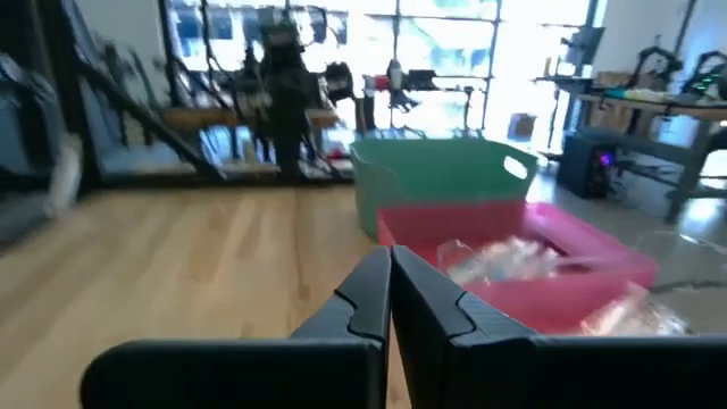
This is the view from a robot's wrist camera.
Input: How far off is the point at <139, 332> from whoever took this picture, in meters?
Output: 0.344 m
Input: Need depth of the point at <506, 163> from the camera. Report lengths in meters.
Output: 0.628 m
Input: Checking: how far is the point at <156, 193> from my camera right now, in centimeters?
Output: 69.6 cm
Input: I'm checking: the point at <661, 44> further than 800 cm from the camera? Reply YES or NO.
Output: NO
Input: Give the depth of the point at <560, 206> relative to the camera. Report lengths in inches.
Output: 122.9 in
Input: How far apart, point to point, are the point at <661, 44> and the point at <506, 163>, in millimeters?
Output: 4155 mm
